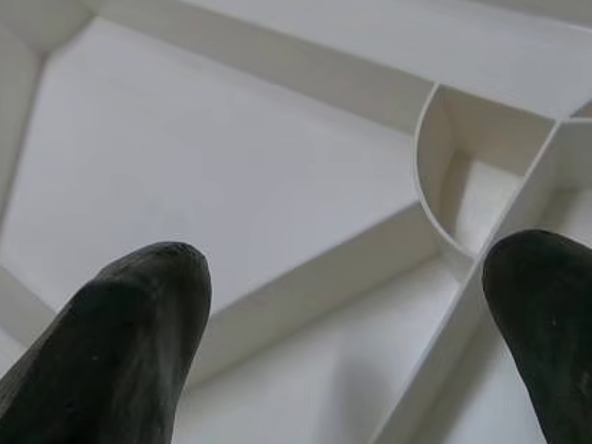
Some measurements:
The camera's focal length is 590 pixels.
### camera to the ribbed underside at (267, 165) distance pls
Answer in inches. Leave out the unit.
7.4

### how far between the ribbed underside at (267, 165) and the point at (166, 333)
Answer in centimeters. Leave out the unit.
11.3

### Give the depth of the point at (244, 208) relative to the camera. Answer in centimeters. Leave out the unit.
18.5

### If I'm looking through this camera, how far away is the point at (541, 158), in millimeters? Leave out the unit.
131

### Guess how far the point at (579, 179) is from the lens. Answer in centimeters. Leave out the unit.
14.0

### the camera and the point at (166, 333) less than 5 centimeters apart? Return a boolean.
False

